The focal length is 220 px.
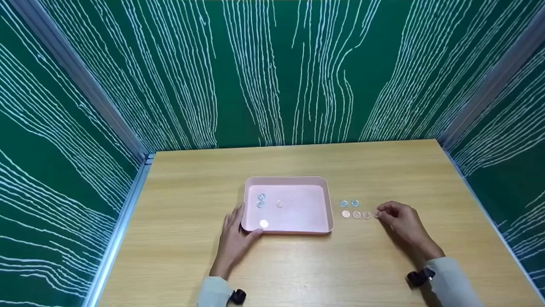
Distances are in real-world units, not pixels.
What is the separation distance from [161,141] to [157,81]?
28.9 cm

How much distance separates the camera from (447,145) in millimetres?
860

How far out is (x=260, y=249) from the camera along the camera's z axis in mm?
647

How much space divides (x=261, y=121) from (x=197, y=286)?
538 mm

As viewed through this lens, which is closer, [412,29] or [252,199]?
[412,29]

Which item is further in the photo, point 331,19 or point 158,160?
point 158,160

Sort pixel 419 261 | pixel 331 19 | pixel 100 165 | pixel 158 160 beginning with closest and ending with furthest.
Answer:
pixel 331 19 → pixel 419 261 → pixel 100 165 → pixel 158 160

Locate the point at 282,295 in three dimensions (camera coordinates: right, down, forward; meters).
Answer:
(0.052, 0.354, 0.569)

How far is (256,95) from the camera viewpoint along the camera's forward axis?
2.352 feet

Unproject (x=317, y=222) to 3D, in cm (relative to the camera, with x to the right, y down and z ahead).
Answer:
(16.9, 20.1, 67.9)

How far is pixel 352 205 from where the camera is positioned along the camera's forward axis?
0.714 meters

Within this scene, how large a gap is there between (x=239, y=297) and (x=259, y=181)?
0.338m

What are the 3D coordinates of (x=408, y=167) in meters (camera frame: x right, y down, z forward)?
(0.500, 0.041, 0.767)

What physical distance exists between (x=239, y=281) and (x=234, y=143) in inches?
19.55

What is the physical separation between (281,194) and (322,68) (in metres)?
0.406

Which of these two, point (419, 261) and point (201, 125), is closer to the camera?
point (419, 261)

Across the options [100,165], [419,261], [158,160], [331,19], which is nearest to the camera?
[331,19]

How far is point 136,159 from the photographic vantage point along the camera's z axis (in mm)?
921

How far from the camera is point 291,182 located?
760 millimetres

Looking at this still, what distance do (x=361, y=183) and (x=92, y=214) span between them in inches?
33.30

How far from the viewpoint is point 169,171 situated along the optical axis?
2.773 feet

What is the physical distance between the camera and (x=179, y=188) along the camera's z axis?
785 millimetres

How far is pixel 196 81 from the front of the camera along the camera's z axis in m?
0.677
